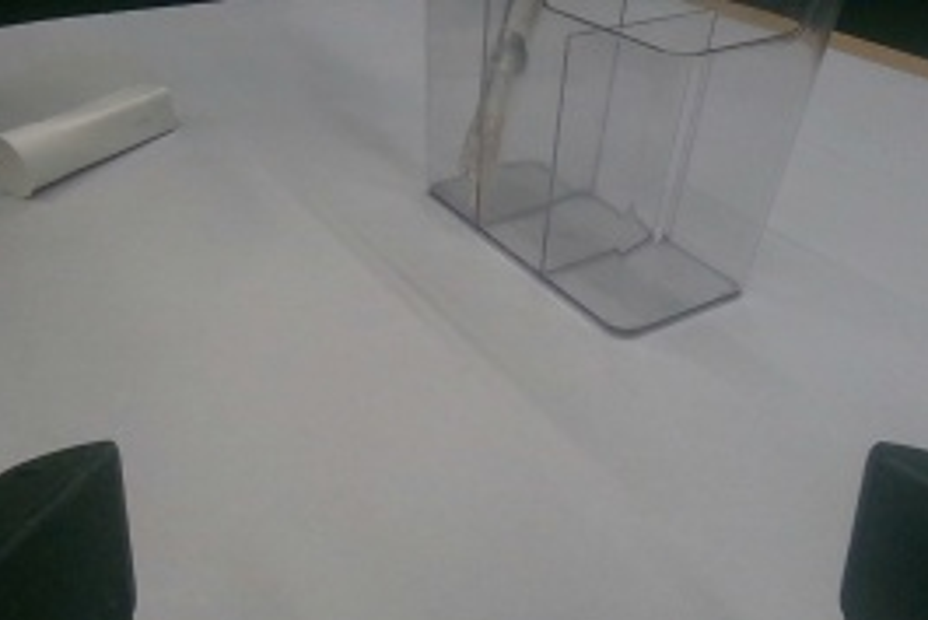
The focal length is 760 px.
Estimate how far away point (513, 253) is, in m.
0.279
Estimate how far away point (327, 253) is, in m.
0.286
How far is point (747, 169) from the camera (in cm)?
22.3
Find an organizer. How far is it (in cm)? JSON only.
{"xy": [614, 148], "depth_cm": 21.5}
